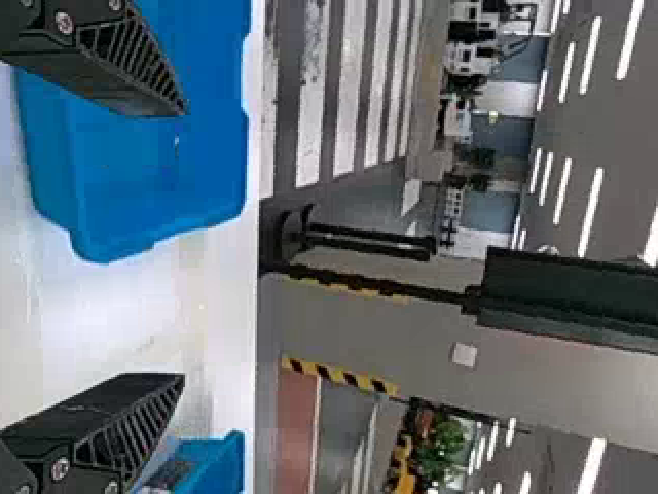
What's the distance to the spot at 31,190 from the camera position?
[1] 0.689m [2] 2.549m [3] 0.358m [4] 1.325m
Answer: [3] 0.358m
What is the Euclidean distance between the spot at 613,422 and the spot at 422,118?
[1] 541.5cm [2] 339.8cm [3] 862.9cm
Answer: [1] 541.5cm
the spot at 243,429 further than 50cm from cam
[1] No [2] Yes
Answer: [2] Yes
